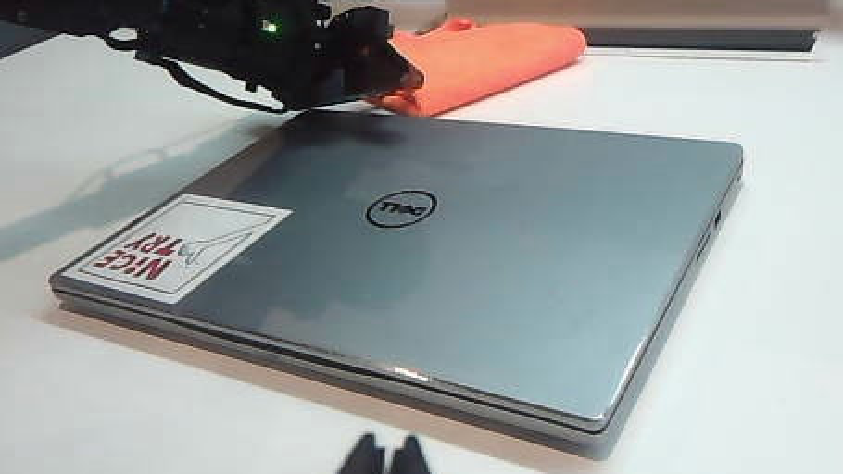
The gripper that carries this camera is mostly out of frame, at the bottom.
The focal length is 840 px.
distance camera to the white-and-red sticker at (176, 247) - 0.46 m
the white-and-red sticker at (176, 247) lateral position vs fingertips - left by 0.16 m
